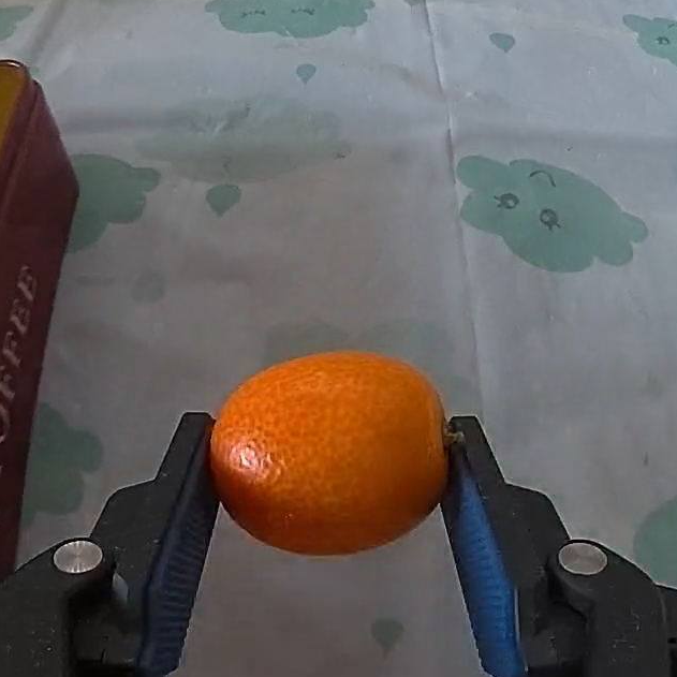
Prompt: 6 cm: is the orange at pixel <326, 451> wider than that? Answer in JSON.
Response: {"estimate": false}

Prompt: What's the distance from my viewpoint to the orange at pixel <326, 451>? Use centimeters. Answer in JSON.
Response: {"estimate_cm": 9.6}

